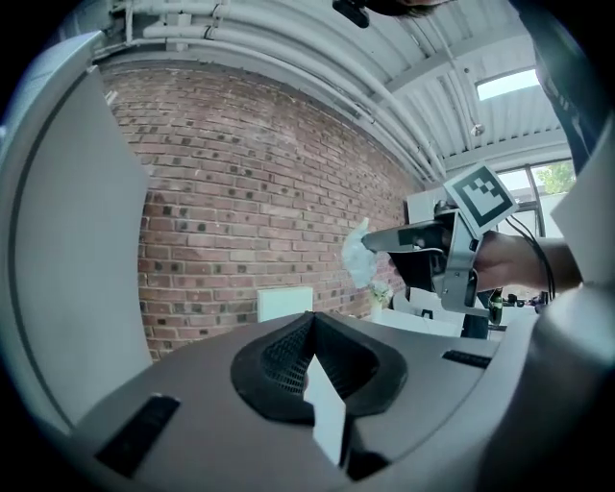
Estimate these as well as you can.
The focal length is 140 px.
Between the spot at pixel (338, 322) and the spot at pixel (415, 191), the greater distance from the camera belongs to the spot at pixel (415, 191).
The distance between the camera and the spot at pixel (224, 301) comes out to 565 mm.
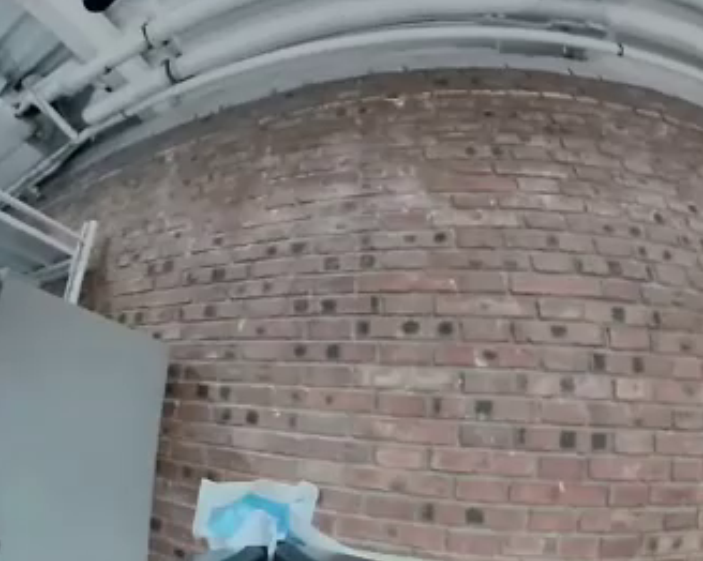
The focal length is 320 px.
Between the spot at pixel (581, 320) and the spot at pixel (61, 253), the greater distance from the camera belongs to the spot at pixel (61, 253).
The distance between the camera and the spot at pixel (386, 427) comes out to 670 mm.
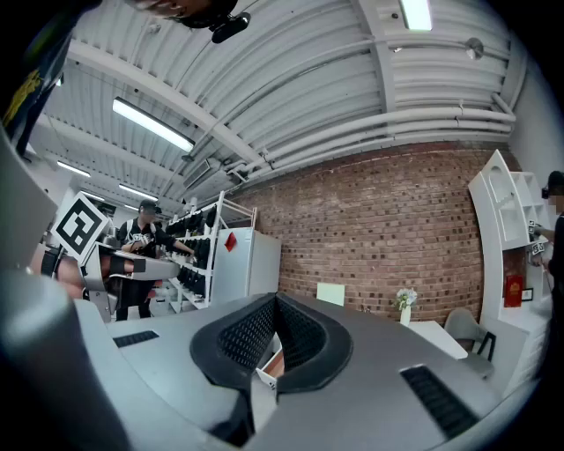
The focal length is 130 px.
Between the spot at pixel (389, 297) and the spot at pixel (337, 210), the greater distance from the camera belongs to the spot at pixel (337, 210).
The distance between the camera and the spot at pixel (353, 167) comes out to 1351 mm.
